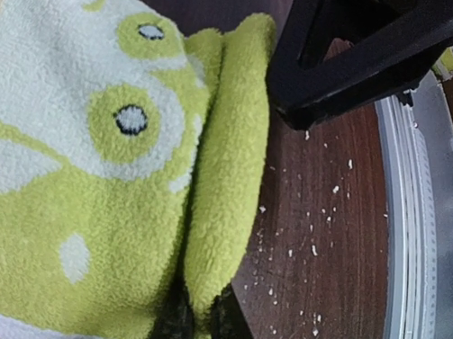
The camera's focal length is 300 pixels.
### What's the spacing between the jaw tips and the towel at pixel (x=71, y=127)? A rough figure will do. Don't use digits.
Sixty-nine millimetres.

